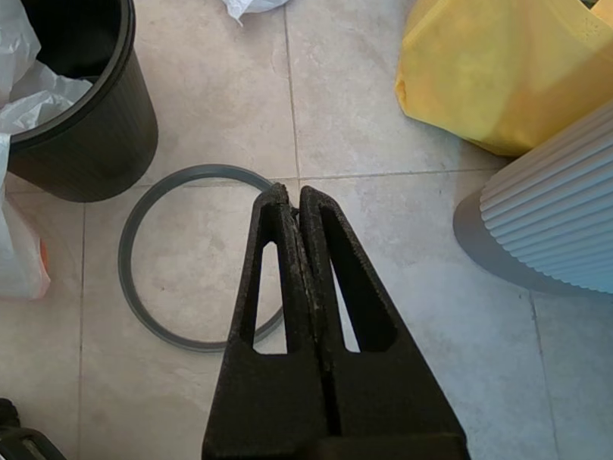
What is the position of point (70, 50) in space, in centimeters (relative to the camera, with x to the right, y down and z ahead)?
(-31.1, -23.8, 60.7)

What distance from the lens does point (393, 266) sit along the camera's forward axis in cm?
66.6

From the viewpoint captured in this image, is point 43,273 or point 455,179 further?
point 455,179

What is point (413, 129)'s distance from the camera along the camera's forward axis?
699 millimetres

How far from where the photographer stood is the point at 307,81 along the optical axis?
0.697m

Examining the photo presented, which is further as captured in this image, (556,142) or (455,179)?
(455,179)

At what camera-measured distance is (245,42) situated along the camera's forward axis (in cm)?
69.7

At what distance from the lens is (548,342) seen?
26.41 inches

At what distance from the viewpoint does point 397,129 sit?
0.697 m

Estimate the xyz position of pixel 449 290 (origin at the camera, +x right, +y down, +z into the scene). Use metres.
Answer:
(0.190, 0.081, 0.669)

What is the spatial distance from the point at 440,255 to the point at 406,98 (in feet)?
0.715

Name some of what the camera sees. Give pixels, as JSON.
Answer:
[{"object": "loose rim hoop", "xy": [126, 251]}]

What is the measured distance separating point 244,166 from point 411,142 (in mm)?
237

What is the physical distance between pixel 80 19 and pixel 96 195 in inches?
8.59

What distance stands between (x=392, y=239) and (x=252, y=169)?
0.214 meters

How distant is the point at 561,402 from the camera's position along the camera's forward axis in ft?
2.165

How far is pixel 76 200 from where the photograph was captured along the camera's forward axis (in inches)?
24.20
